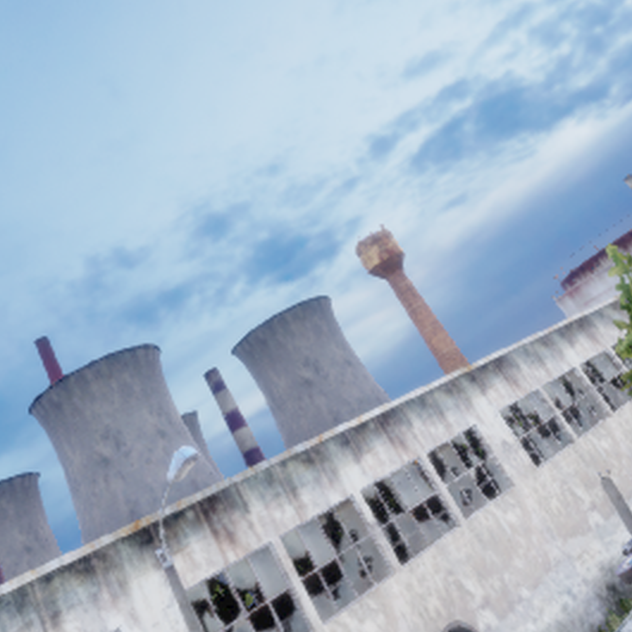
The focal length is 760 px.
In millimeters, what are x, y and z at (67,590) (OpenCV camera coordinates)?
(-6567, 6820, 20749)

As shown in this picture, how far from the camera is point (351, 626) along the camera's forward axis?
2592 cm

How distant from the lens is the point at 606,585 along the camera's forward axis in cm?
3447

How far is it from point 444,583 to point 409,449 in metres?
4.49

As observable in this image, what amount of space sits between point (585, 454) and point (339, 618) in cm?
1702

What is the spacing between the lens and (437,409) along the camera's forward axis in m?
33.7

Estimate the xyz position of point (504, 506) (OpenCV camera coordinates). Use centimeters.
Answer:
(668, 674, 3312)

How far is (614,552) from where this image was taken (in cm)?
3588

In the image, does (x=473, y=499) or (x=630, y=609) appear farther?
(x=473, y=499)

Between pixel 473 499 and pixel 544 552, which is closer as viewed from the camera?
pixel 544 552

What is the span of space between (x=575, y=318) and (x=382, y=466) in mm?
18475

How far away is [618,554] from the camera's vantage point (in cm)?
3599

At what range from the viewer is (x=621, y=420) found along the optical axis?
41.8 meters

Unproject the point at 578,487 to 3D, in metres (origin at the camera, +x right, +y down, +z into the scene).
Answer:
(10.40, 6.56, 36.73)

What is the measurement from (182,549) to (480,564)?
12.0m

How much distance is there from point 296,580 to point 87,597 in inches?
270

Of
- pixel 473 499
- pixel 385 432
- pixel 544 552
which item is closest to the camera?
pixel 385 432

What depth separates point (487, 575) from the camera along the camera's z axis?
30647mm

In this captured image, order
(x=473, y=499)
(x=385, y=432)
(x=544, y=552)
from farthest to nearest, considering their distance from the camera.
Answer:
(x=473, y=499) > (x=544, y=552) > (x=385, y=432)

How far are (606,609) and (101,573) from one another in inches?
801

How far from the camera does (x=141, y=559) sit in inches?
884

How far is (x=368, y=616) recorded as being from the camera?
1043 inches

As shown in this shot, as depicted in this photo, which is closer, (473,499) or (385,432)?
(385,432)
